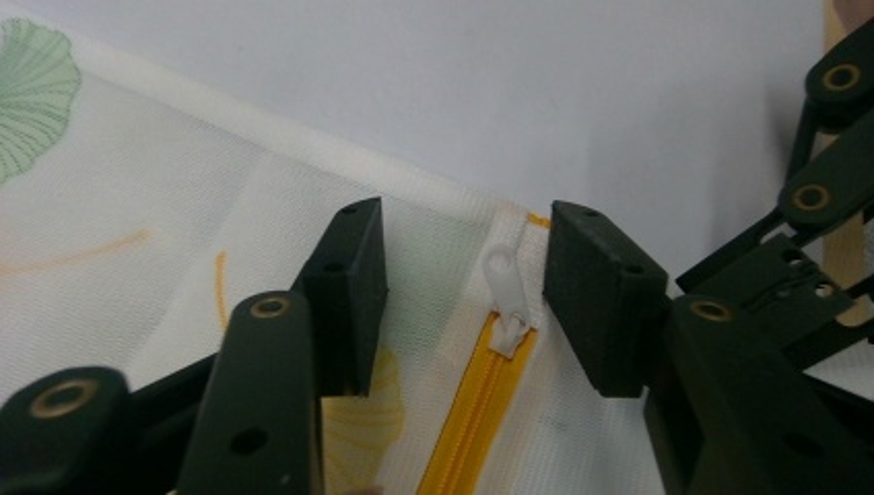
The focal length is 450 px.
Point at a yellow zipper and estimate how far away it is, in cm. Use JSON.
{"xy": [493, 374], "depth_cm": 10.5}
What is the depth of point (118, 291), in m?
0.102
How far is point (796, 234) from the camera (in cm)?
8.7
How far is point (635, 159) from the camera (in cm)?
13.8
